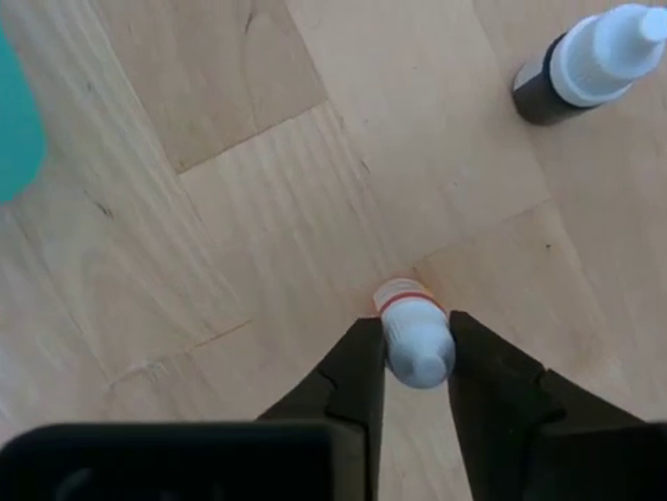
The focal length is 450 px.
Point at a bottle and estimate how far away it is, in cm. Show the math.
Pixel: (607, 50)
Endpoints: (569, 29), (619, 95)
Apparent size = sqrt((619 - 569)^2 + (95 - 29)^2) = 83 px
True size ≈ 1.7 cm
Depth = focal length * true size / apparent size = 450 * 1.7 / 83 = 9.2 cm
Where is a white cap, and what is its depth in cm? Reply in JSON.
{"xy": [413, 315], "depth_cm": 9.5}
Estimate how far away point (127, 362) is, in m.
0.13
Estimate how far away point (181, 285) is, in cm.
12.7
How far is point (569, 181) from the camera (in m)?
0.13
